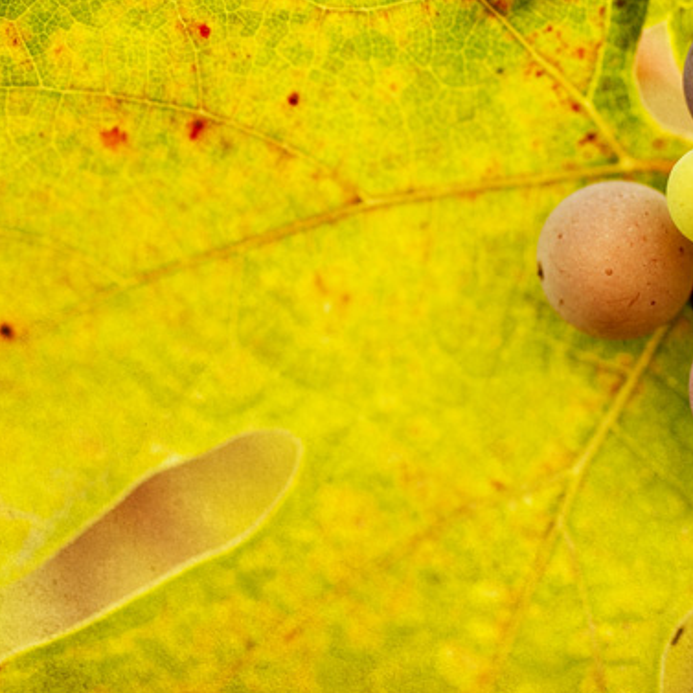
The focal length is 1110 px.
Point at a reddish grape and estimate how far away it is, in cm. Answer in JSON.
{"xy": [614, 260], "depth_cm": 9.9}
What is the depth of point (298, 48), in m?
0.11
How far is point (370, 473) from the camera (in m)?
0.12
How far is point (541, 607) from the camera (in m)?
0.12
